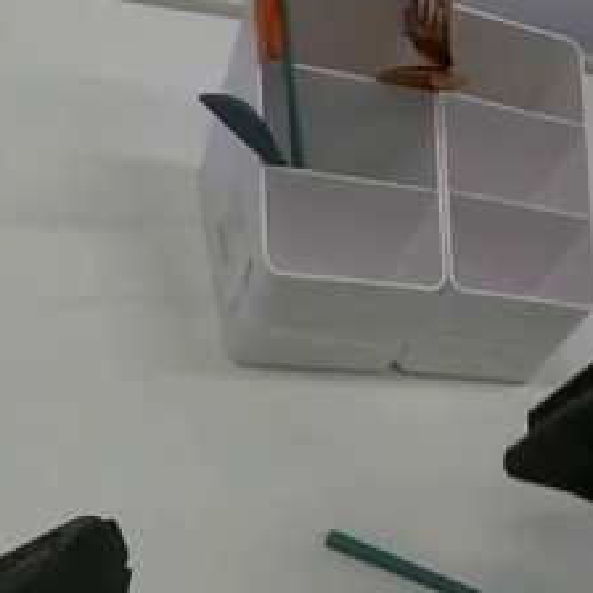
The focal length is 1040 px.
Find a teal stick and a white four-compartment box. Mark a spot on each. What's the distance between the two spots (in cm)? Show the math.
Teal stick: pixel (337, 541), depth ≈ 48.6 cm
White four-compartment box: pixel (424, 244), depth ≈ 53.0 cm
Offset in the image plane ≈ 15.1 cm
Depth offset = 53.0 - 48.6 = 4.4 cm
Distance = √(offset in the image plane² + depth offset²) = √(15.1² + 4.4²) = 15.7 cm
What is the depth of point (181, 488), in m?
0.472
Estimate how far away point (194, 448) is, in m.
0.488
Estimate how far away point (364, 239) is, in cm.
52.3
